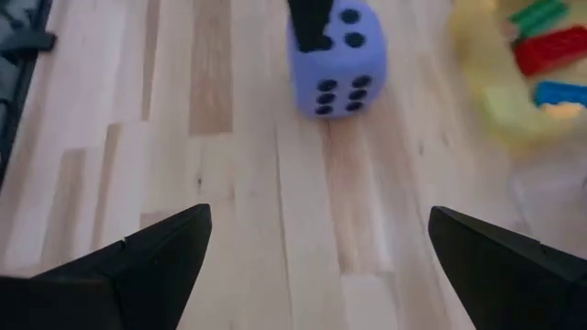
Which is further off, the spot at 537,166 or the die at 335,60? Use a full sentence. Looking at the spot at 537,166 and the die at 335,60, the one further back is the spot at 537,166.
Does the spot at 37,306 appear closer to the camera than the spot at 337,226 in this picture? Yes
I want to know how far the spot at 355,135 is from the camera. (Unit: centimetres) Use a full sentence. The camera sees the spot at 355,135 at a depth of 29.8 cm.
